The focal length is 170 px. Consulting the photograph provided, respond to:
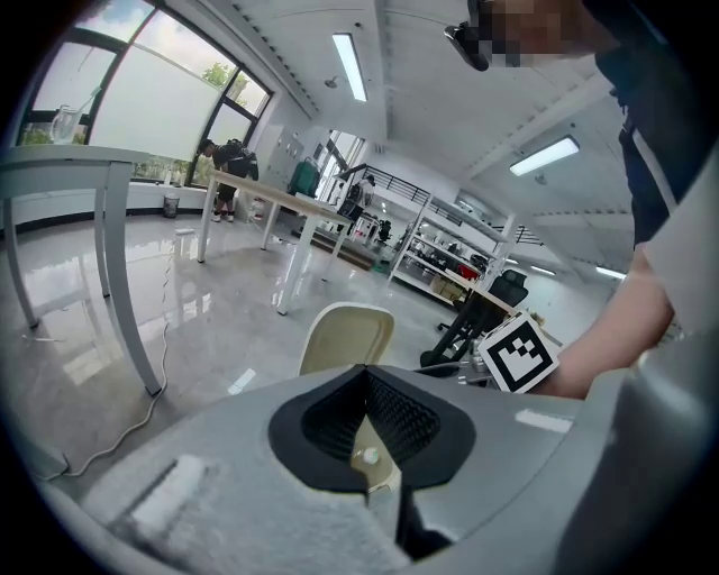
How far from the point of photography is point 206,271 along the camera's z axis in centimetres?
106.6

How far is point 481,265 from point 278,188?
429.4 centimetres

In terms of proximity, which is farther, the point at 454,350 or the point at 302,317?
the point at 454,350

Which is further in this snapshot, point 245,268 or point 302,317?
point 245,268

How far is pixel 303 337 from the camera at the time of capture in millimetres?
1010

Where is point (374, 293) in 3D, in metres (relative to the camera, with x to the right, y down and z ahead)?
(0.173, 0.140, 2.262)

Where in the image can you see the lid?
[346,338]

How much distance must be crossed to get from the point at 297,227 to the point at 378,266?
2047 millimetres

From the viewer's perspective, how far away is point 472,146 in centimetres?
210.6

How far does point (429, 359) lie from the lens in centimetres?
119.9

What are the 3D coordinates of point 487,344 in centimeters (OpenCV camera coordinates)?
(12.2, 6.0, 13.9)

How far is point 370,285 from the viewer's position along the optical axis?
97.84 inches

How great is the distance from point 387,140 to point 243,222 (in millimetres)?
3312

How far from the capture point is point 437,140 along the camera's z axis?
2.480 metres

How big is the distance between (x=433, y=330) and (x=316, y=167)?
445.5cm

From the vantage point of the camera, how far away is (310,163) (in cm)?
357.7

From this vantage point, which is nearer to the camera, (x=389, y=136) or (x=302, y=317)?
(x=302, y=317)

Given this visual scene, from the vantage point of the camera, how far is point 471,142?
6.624 ft

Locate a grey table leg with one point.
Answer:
(119, 282)
